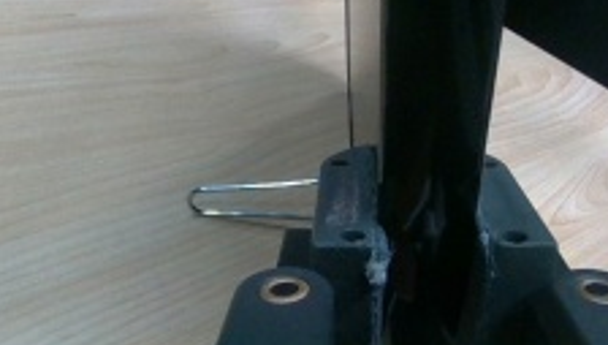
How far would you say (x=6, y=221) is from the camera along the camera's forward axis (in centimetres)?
23.7

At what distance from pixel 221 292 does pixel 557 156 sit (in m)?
0.26

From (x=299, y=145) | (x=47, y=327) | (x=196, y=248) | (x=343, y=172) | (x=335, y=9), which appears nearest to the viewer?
(x=343, y=172)

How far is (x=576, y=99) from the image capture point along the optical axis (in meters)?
0.47

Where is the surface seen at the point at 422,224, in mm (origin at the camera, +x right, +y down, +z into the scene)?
(16, 7, 81)

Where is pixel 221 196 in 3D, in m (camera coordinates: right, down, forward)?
(-0.038, 0.011, 0.278)

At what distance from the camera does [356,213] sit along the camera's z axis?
0.09 metres

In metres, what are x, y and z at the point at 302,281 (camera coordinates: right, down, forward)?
(0.000, 0.014, 0.074)

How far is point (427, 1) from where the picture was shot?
6.7 centimetres

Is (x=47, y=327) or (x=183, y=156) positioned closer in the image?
(x=47, y=327)

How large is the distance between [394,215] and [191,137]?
0.24 m

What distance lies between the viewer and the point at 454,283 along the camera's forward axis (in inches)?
3.29

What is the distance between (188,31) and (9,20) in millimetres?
104

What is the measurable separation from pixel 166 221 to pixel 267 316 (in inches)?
7.69

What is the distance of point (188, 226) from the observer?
0.26 metres

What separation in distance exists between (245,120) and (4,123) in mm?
117

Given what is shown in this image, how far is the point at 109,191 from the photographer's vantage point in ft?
0.86

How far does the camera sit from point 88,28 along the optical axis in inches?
14.70

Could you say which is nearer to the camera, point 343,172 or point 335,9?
point 343,172

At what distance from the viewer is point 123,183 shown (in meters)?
0.27

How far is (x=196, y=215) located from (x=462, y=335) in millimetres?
193

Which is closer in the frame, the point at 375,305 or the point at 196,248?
the point at 375,305

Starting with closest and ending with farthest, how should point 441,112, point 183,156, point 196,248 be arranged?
point 441,112 < point 196,248 < point 183,156
